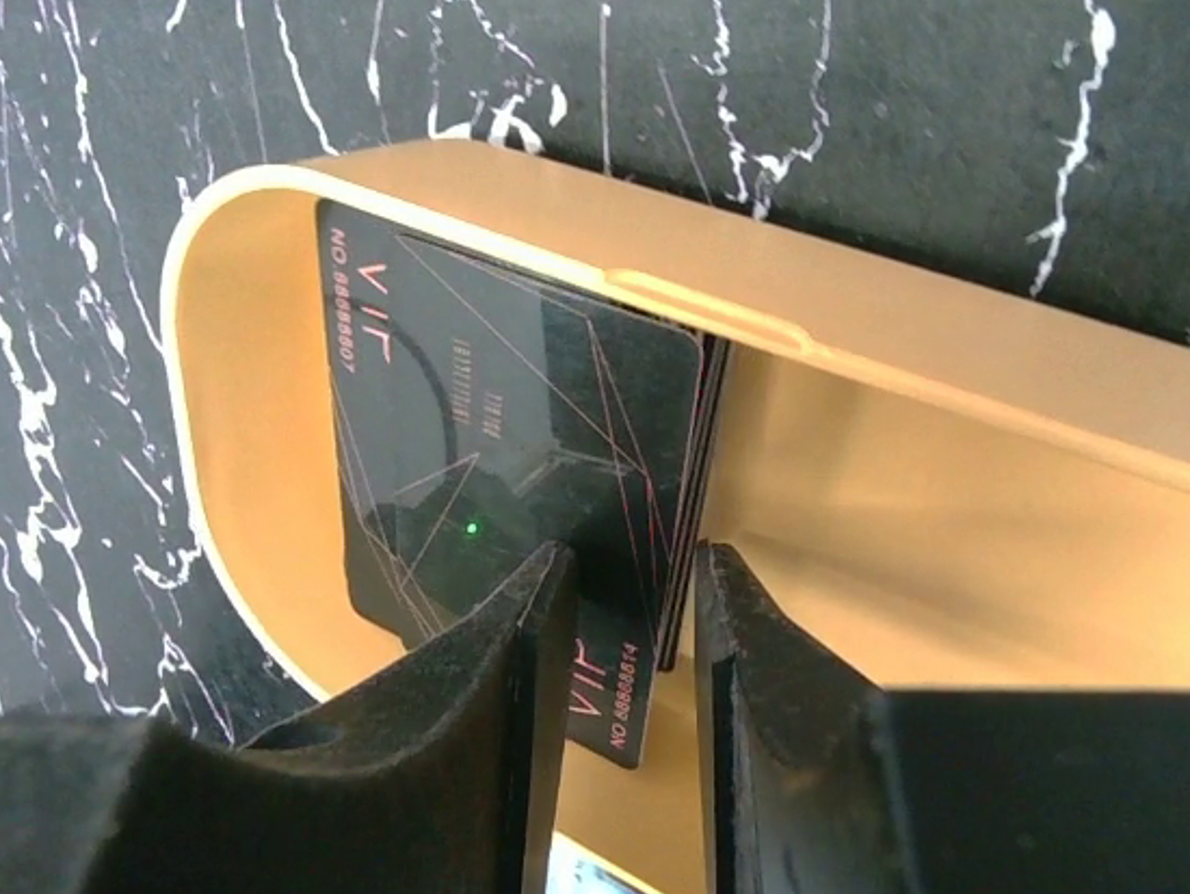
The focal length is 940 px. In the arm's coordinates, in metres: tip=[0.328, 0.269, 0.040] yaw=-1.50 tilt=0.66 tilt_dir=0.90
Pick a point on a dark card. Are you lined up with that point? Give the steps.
Dark card: pixel (522, 436)
Where the gripper would land if it went straight down: (631, 562)
Error right in the image ≈ -0.017 m
Error up in the image ≈ 0.019 m
Image right, in the arm's axes = (cos(yaw), sin(yaw)) = (cos(-1.50), sin(-1.50)) = (0.071, -0.997)
Image up, in the arm's axes = (-sin(yaw), cos(yaw)) = (0.997, 0.071)
Move = error right · image right + error up · image up = -0.017 · (0.071, -0.997) + 0.019 · (0.997, 0.071) = (0.018, 0.018) m
Goal = tip + move = (0.328, 0.269) + (0.018, 0.018) = (0.346, 0.287) m
Length of the move = √(0.018² + 0.018²) = 0.025 m
Lined up (within 0.02 m)? 0.025 ≥ 0.02, so no
